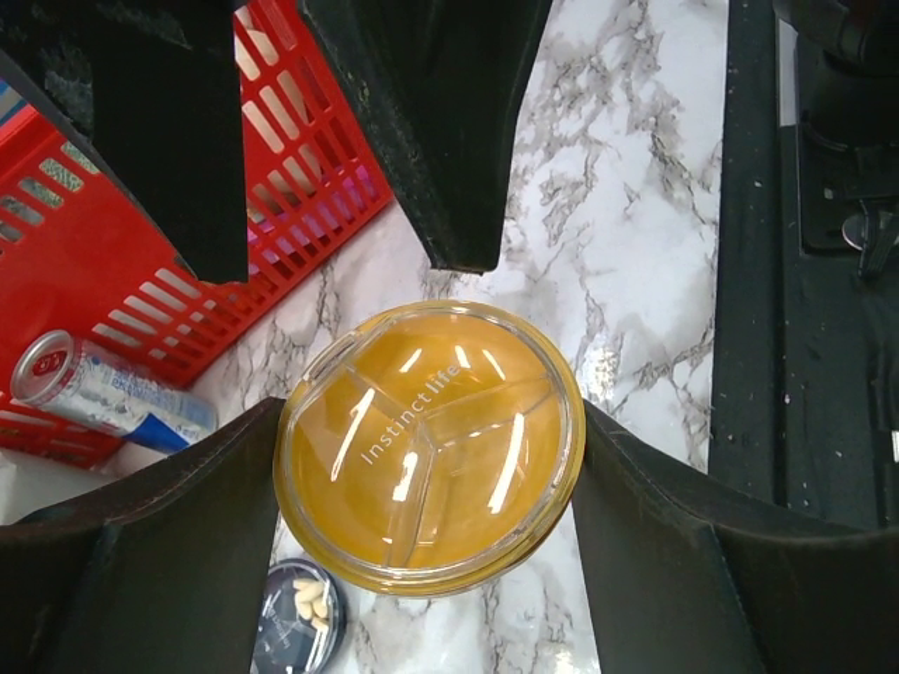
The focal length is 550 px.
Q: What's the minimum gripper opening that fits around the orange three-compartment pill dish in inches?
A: Roughly 2.8 in
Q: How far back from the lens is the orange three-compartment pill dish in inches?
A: Roughly 5.2 in
